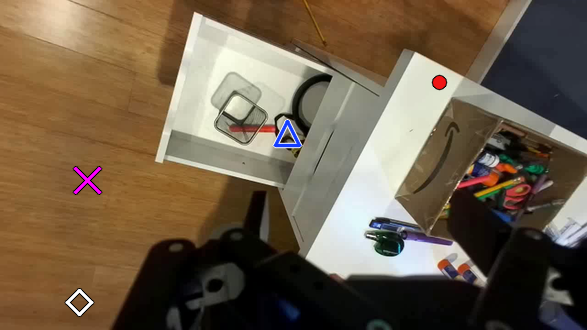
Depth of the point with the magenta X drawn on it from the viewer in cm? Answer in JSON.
{"estimate_cm": 121.5}

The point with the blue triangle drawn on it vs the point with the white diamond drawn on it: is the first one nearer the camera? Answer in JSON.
{"estimate": true}

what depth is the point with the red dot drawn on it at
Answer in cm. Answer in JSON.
{"estimate_cm": 51.6}

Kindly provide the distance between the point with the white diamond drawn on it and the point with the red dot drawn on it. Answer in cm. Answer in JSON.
{"estimate_cm": 164.8}

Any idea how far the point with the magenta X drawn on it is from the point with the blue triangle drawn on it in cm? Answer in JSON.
{"estimate_cm": 79.4}

